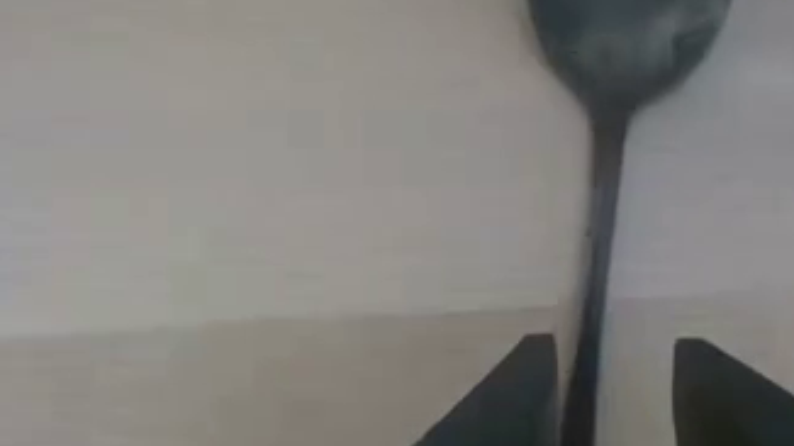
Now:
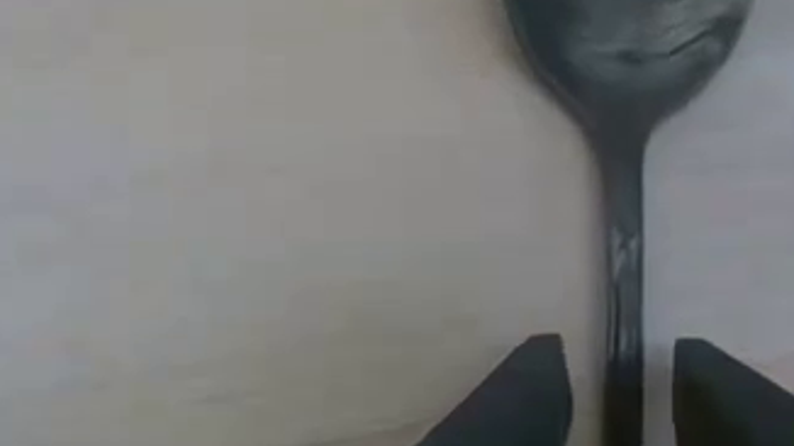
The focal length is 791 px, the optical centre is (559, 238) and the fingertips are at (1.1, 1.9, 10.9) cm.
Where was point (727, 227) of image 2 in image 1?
[699, 192]
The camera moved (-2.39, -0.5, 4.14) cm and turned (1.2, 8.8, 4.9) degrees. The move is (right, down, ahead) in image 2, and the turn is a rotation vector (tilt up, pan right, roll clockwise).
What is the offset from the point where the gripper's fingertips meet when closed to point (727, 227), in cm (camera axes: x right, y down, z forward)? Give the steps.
In image 1: (699, 192)
Lens distortion: small
Corrected for the turn = (699, 192) rotated by (-1.2, -8.8, -4.9) degrees = (572, 203)
Parallax in x = 572 − 727 = -155 px
Pixels from centre = 572 − 559 = 13 px
Depth = (focal length × move right − pixels from centre × move ahead) / parallax = (791 × (-2.39) − 13 × 4.14) / (-155) = (-1890.49 − 53.82) / (-155) = -1944.31 / (-155) = 12.5 cm
Right of the camera = (x − centre x) × depth / focal length = (727 − 559) × 12.5 / 791 = 2.7 cm
Down from the camera = (y − centre y) × depth / focal length = (227 − 238) × 12.5 / 791 = -0.2 cm
From the fingertips = (right, down, depth) − fingertips = (2.7, -0.2, 12.5) − (1.1, 1.9, 10.9) = (1.6, -2.1, 1.6) cm
Would the fingertips close on that exact spot? no
